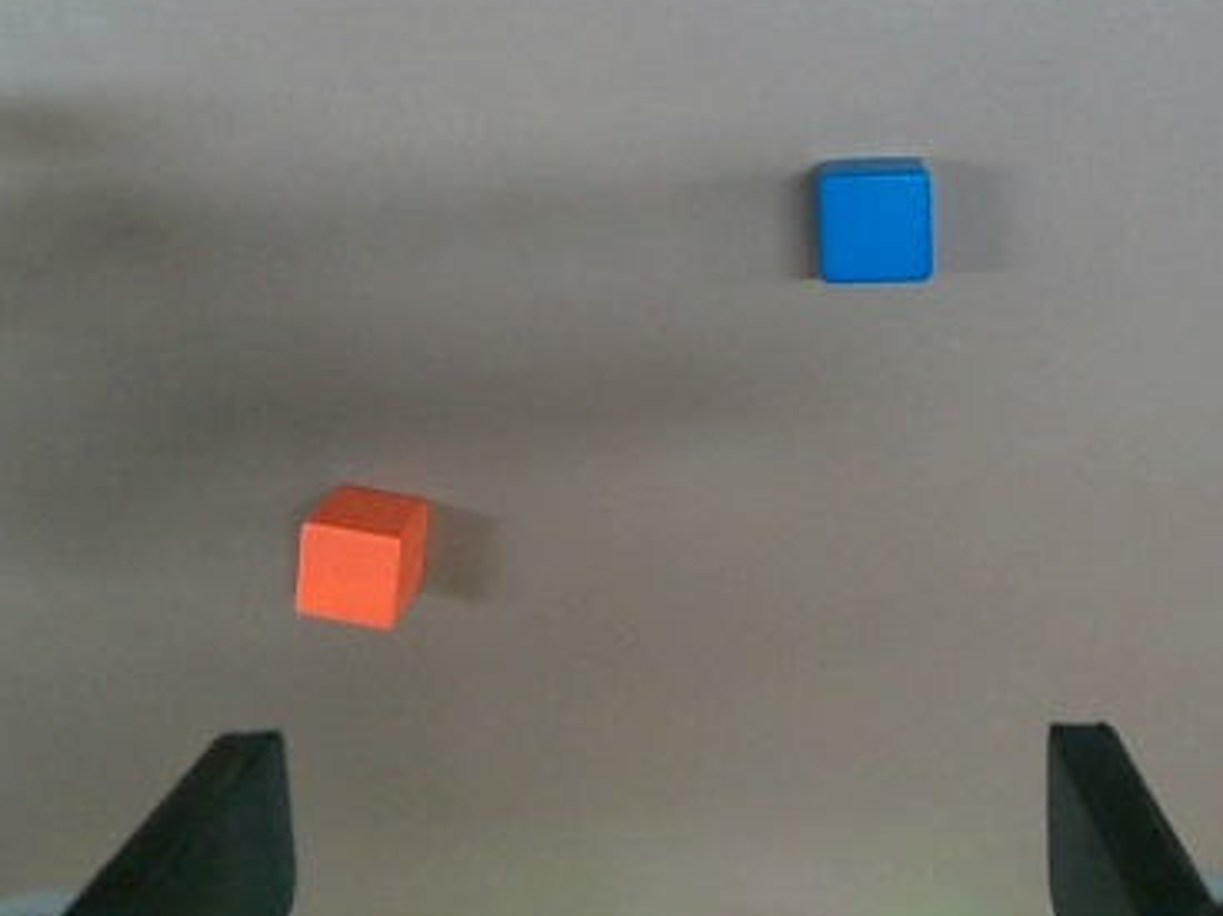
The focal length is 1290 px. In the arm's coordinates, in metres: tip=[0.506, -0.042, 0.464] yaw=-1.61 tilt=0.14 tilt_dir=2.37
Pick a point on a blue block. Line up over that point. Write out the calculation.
Blue block: pixel (874, 198)
Going straight down, the gripper lands at: (812, 189)
Offset right in the picture: about 0.029 m
Offset up in the picture: about 0.002 m
Picture right, in the arm's axes = (cos(yaw), sin(yaw)) = (cos(-1.61), sin(-1.61)) = (-0.039, -0.999)
Picture up, in the arm's axes = (-sin(yaw), cos(yaw)) = (0.999, -0.039)
Move = offset right * picture right + offset up * picture up = 0.029 * (-0.039, -0.999) + 0.002 * (0.999, -0.039) = (0.001, -0.029) m
Target = tip + move = (0.506, -0.042) + (0.001, -0.029) = (0.507, -0.071) m
Length of the move = sqrt(0.001^2 + (-0.029)^2) = 0.029 m
Lined up before moving (within 0.02 m)? 0.029 >= 0.02, so no
